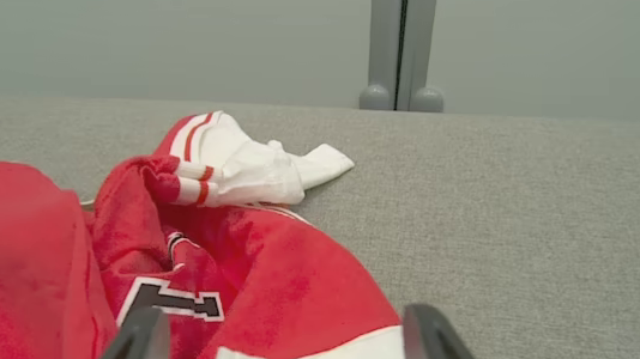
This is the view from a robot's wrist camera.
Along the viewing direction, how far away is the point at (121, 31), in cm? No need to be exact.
Around 81 cm
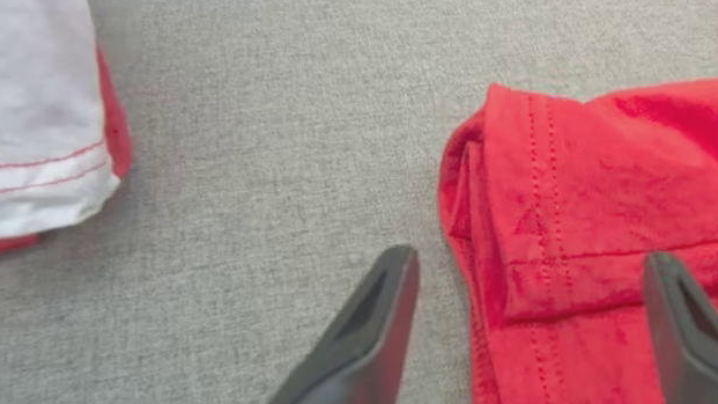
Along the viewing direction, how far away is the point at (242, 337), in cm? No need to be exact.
Around 16 cm
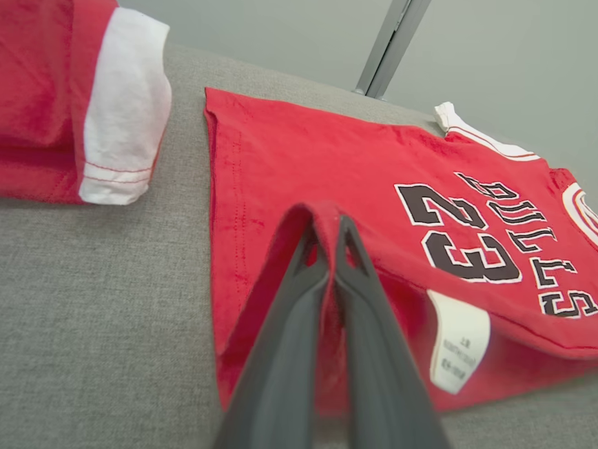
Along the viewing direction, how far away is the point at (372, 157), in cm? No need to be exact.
Around 29 cm
